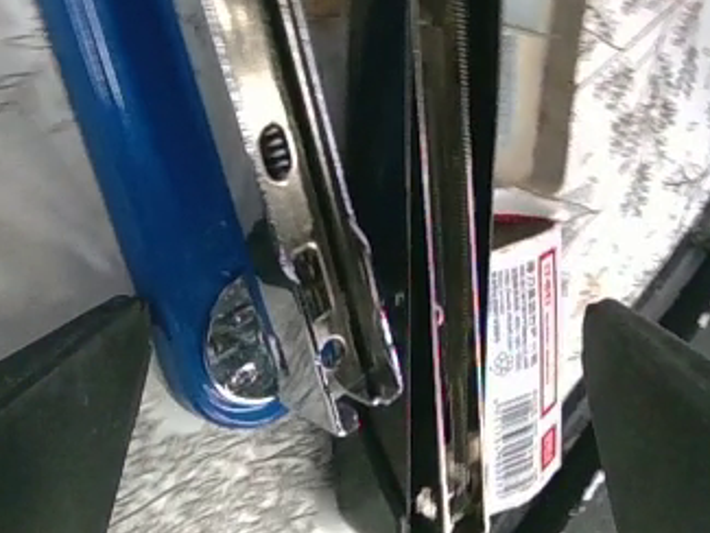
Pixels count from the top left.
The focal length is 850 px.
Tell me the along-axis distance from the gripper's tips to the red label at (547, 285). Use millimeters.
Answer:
Approx. 35 millimeters.
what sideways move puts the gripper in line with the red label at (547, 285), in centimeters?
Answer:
Right 4.4 centimeters.
